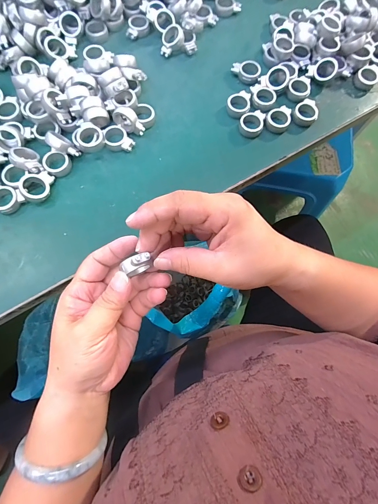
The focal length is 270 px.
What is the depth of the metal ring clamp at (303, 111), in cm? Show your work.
Endpoints: (305, 99), (305, 127)
Actual size ≈ 3.2 cm
Size in pixels = 127 − 99 = 28 px
Distance from the camera = focal length × actual size ÷ size in pixels = 270 × 3.2 ÷ 28 = 30.9 cm
